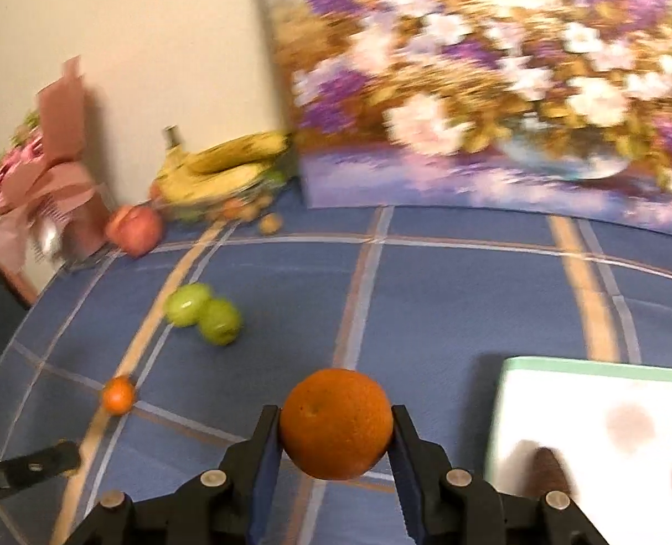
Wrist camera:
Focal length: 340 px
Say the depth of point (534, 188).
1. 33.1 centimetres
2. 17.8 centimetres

1.

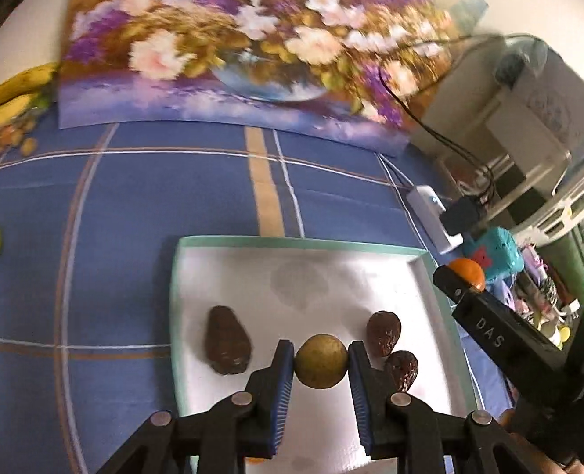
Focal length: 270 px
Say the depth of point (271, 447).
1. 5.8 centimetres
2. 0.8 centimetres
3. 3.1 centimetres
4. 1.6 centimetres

1.

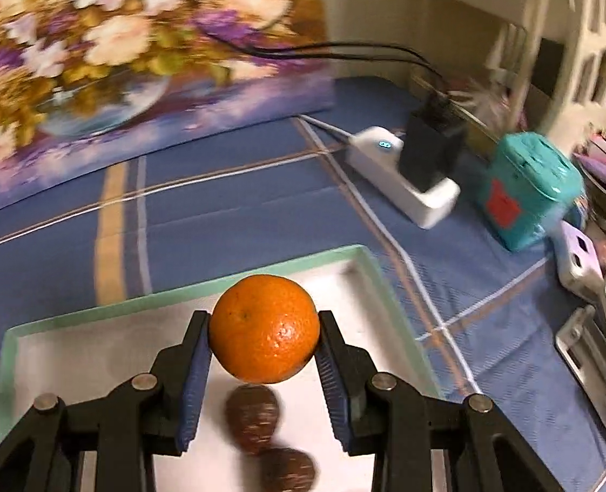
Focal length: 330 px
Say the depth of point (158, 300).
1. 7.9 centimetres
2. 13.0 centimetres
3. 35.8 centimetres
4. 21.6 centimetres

4.

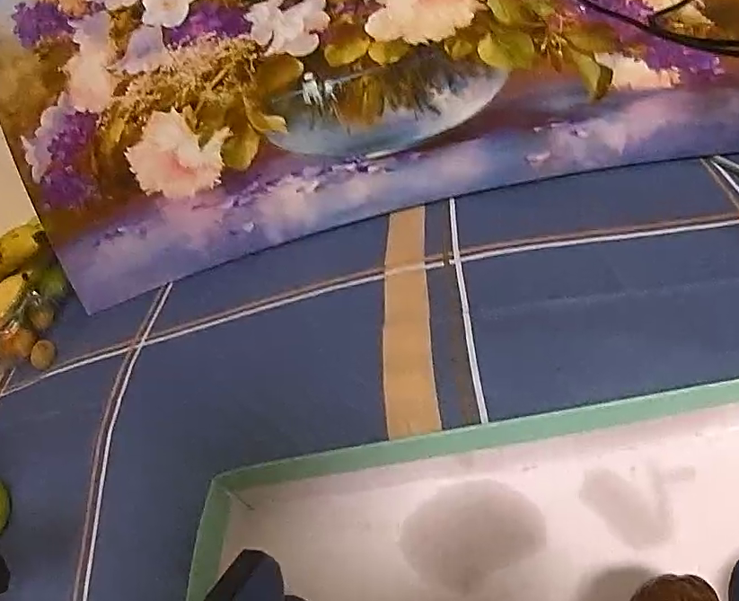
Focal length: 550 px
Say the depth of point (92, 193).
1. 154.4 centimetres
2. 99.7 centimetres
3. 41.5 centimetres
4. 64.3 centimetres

3.

